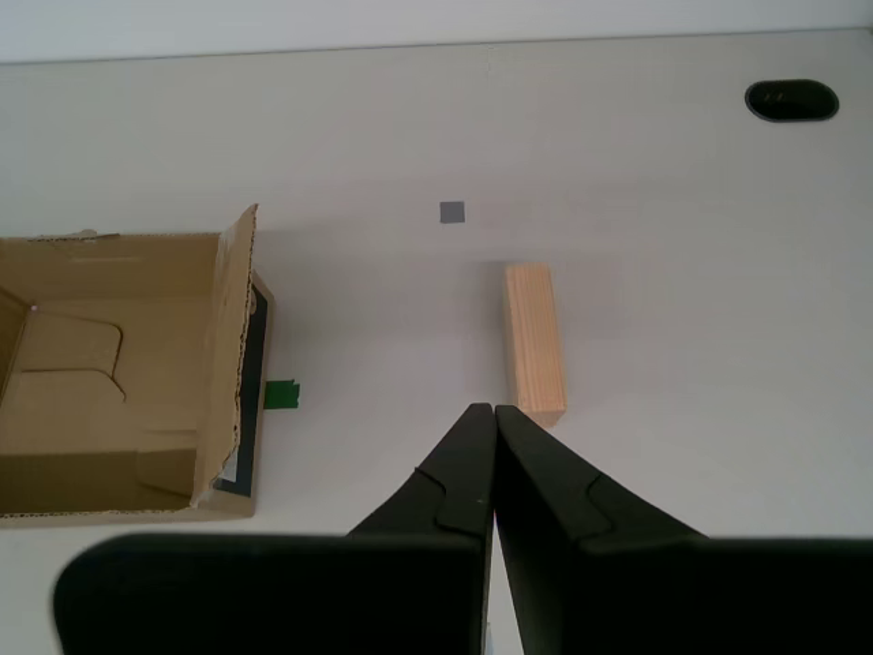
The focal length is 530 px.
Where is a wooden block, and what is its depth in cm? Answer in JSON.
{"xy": [535, 360], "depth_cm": 40.1}
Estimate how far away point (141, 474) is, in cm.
42.4
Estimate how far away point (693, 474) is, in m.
0.428
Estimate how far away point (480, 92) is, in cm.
58.7
